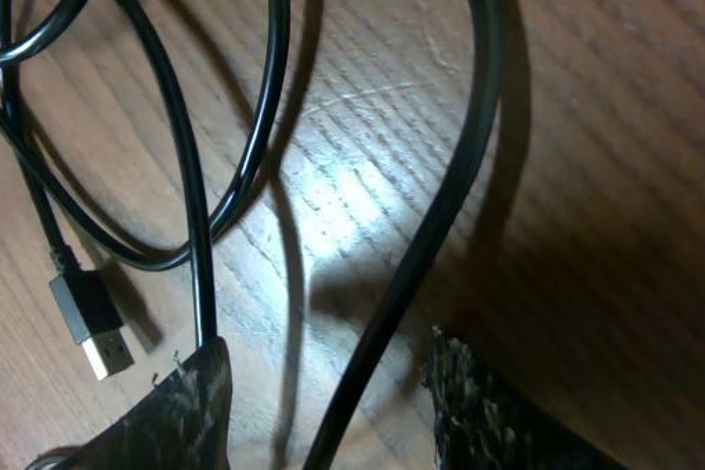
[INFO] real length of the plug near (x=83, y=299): 36 millimetres
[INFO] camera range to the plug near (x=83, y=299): 134 millimetres
